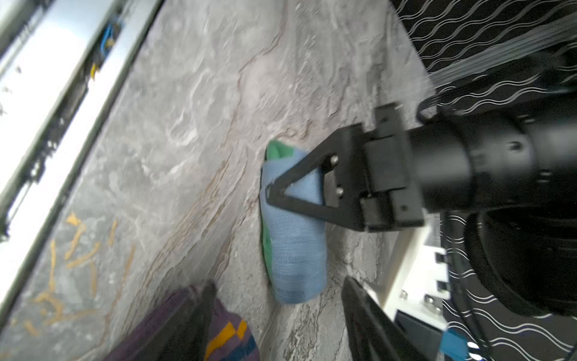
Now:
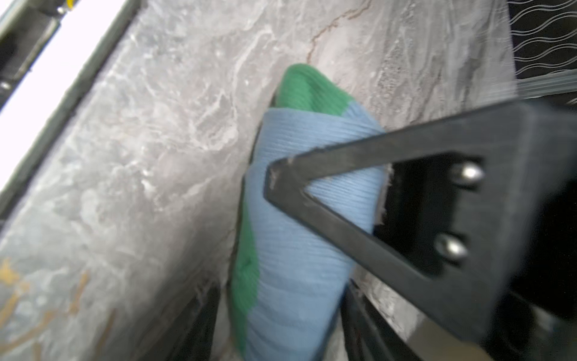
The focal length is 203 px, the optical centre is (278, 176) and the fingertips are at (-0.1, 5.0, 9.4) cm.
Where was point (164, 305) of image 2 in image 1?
[165, 243]
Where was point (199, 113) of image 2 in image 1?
[171, 123]
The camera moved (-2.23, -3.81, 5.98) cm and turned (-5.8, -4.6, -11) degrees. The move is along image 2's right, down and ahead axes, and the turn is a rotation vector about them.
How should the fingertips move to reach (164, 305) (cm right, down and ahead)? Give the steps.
In image 1: (165, 243)
Lens distortion: small
Corrected for the turn = (165, 243) rotated by (5.8, 4.6, 11) degrees = (180, 199)
Parallax in y = 199 - 305 = -106 px
Pixels from centre = 199 - 176 = 23 px
Depth = (focal length * move down - pixels from centre * move ahead) / parallax = (203 * (-3.81) - 23 * 5.98) / (-106) = (-773.43 - 137.54) / (-106) = -910.97 / (-106) = 8.6 cm
Right of the camera ~ -4.8 cm
Down from the camera ~ 5.1 cm
From the fingertips = (right, down, depth) - fingertips = (-4.8, 5.1, 8.6) - (-0.1, 5.0, 9.4) = (-4.7, 0.1, -0.8) cm
Is that point where the fingertips would close? maybe
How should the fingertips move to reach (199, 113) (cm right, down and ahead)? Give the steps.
In image 1: (171, 123)
Lens distortion: small, but non-square pixels can throw off triangulation
Depth by eye ~ 8.9 cm
Right of the camera ~ -3.5 cm
Down from the camera ~ -2.6 cm
From the fingertips = (right, down, depth) - fingertips = (-3.5, -2.6, 8.9) - (-0.1, 5.0, 9.4) = (-3.4, -7.6, -0.5) cm
Is that point where the fingertips would close? no
